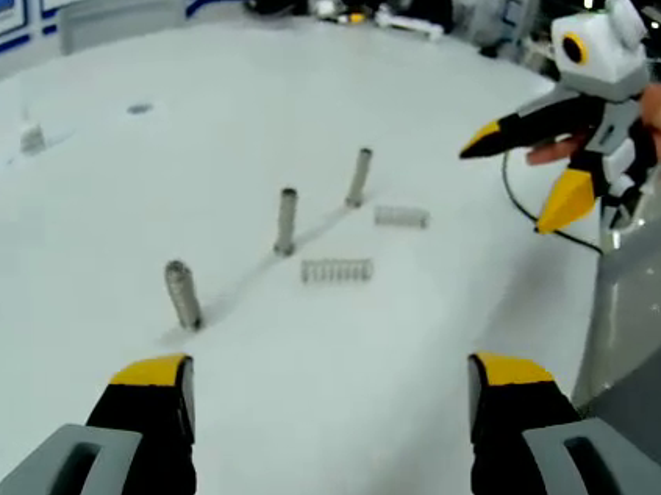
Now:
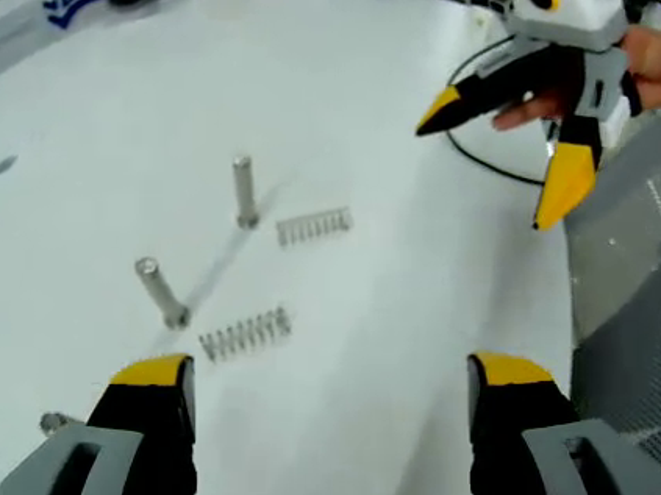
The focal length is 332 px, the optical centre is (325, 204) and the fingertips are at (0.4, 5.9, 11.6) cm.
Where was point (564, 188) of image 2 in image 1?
[561, 203]
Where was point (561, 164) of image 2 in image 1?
[562, 184]
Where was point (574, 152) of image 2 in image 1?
[575, 176]
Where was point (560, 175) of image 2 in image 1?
[559, 192]
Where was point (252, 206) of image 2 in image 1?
[360, 192]
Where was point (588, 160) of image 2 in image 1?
[586, 184]
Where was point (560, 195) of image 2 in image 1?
[556, 210]
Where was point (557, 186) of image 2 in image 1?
[555, 201]
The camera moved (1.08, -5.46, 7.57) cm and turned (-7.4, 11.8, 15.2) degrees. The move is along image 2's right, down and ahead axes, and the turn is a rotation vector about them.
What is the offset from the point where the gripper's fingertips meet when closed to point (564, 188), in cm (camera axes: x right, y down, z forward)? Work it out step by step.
In image 1: (561, 203)
Lens distortion: too large to triangulate
Estimated depth: about 12.7 cm
Right of the camera: about 11.3 cm
Down from the camera: about -0.8 cm
From the fingertips = (right, down, depth) - fingertips = (11.3, -0.8, 12.7) - (0.4, 5.9, 11.6) = (10.9, -6.7, 1.1) cm
Would the fingertips close on that exact spot? no
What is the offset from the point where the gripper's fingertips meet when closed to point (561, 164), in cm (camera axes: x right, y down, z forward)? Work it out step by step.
In image 1: (562, 184)
Lens distortion: too large to triangulate
Estimated depth: about 13.1 cm
Right of the camera: about 11.4 cm
Down from the camera: about -1.9 cm
From the fingertips = (right, down, depth) - fingertips = (11.4, -1.9, 13.1) - (0.4, 5.9, 11.6) = (11.0, -7.8, 1.5) cm
Would the fingertips close on that exact spot? no
